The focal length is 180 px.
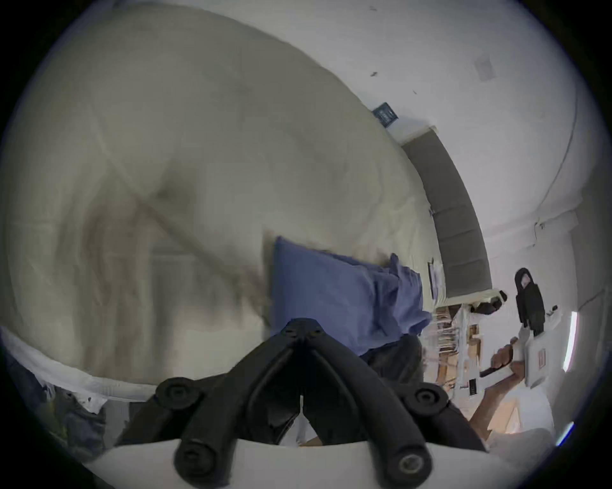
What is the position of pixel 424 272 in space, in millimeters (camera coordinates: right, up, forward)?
(432, -100, 565)

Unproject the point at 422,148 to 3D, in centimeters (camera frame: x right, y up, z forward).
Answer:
(84.0, 70.1, 100.5)

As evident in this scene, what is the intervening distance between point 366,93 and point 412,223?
35.74 inches

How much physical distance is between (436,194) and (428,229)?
36.1 cm

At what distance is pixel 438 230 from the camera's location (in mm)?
865

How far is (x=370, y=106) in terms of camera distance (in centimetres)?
90.7

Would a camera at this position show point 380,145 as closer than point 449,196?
Yes

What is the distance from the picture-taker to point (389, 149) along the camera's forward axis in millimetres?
642

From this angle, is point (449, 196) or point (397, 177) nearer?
point (397, 177)

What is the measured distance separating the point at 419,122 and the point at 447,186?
21.80 inches

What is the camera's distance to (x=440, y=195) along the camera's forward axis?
0.879 metres

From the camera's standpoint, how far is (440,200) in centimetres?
87.9

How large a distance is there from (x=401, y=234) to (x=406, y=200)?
0.196 metres

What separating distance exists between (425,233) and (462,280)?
0.407m

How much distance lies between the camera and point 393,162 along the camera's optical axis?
616mm

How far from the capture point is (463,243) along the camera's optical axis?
74.9 cm

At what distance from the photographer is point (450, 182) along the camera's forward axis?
838 millimetres

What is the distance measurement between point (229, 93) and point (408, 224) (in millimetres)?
559

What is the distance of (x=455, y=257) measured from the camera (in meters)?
0.773

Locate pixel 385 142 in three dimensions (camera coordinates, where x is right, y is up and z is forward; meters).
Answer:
(0.332, 0.433, 0.635)
